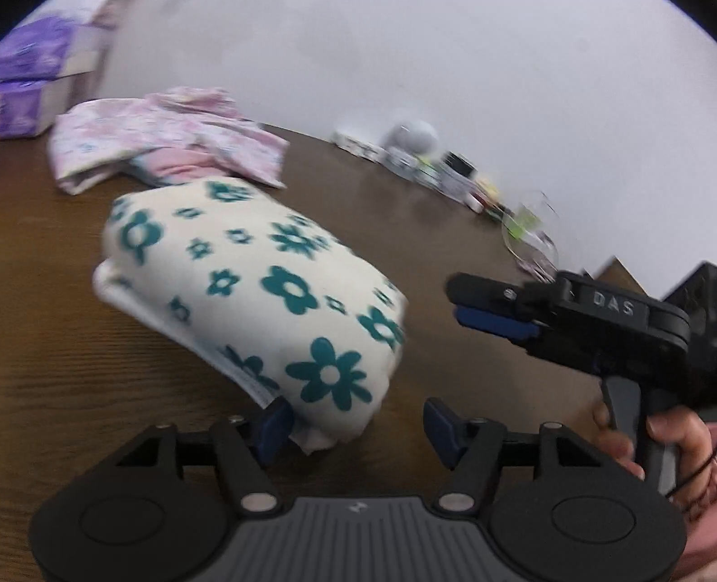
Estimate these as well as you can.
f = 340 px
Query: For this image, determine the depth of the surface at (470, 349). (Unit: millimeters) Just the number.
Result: 304
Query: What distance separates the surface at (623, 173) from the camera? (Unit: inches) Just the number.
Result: 39.8
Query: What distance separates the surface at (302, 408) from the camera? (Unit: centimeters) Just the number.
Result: 13.1
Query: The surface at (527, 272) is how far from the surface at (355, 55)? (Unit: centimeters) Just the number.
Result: 55.9
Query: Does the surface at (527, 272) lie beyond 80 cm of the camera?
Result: nope
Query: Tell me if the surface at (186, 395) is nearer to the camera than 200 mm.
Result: yep
